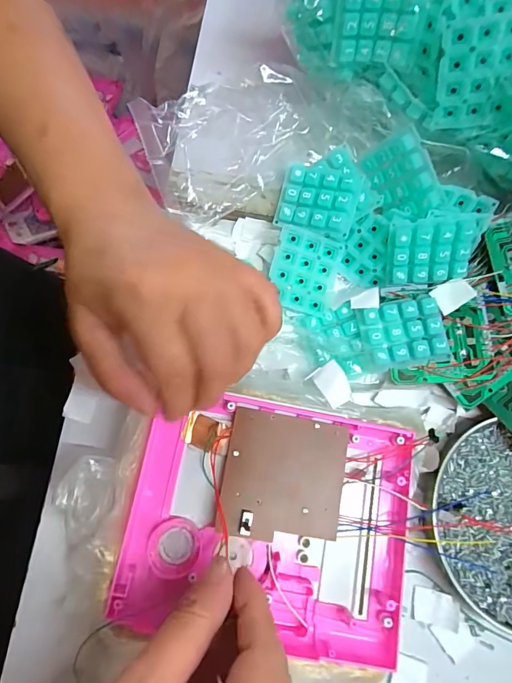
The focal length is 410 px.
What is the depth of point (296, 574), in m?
0.237
